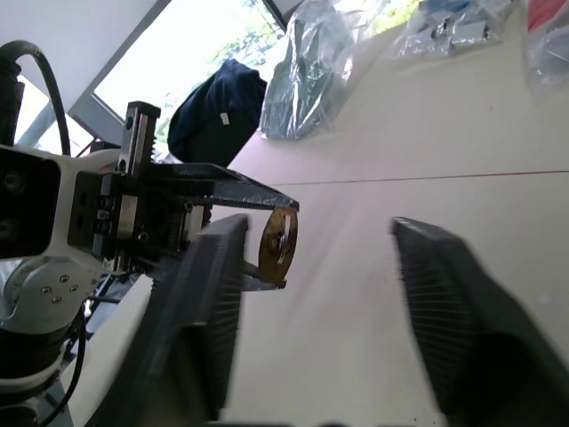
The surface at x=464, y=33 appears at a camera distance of 40 centimeters.
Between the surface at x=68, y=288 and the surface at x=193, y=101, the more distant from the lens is the surface at x=193, y=101.
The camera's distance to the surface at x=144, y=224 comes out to 17 centimeters.
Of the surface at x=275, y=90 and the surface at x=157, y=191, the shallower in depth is the surface at x=157, y=191.
